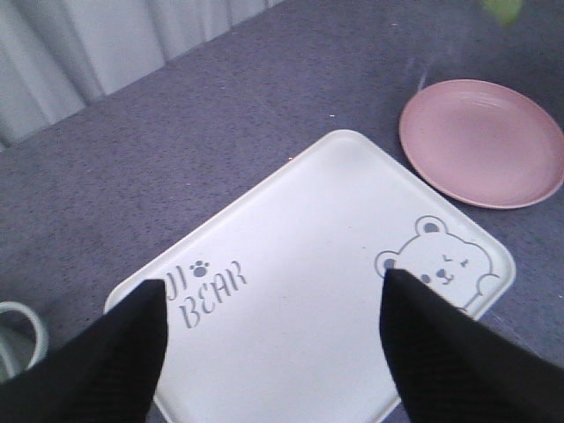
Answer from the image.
The tray seen at column 300, row 264 is on the left or the right of the end effector? -> right
Distance from the jaw tips to the tray seen at column 300, row 264 along the approach axis? A rough figure will do. -> 31 centimetres
